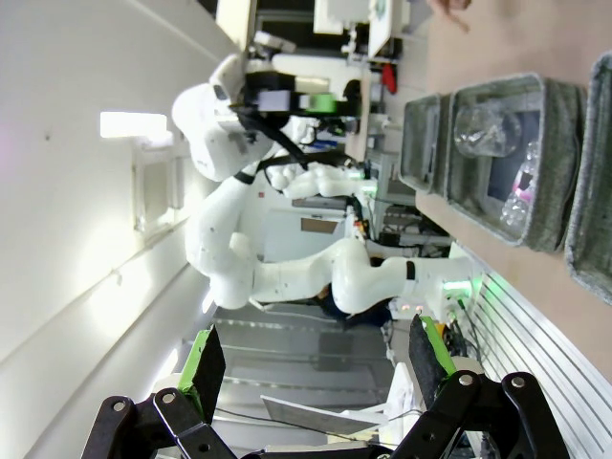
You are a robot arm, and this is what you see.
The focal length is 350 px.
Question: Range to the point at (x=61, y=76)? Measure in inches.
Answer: 60.4

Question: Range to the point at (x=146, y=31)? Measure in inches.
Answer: 94.2

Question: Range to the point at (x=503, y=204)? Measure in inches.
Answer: 20.8

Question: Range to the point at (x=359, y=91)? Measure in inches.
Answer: 93.9

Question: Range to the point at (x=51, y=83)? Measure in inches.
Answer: 57.6

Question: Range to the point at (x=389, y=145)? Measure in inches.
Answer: 110.5

